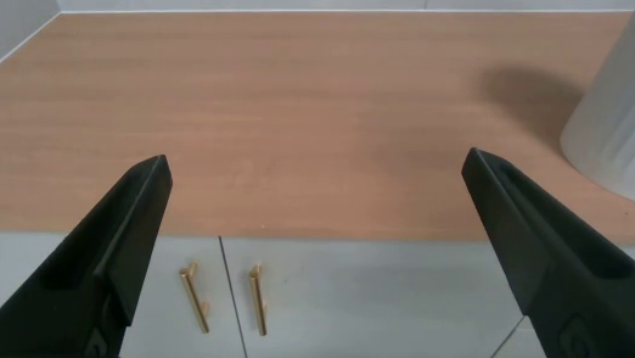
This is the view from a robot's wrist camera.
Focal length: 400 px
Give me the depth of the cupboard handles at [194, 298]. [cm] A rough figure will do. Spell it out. Forty-nine centimetres.
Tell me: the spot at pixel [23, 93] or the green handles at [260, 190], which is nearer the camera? Not in the image.
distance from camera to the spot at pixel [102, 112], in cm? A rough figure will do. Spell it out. Fifty-six centimetres.
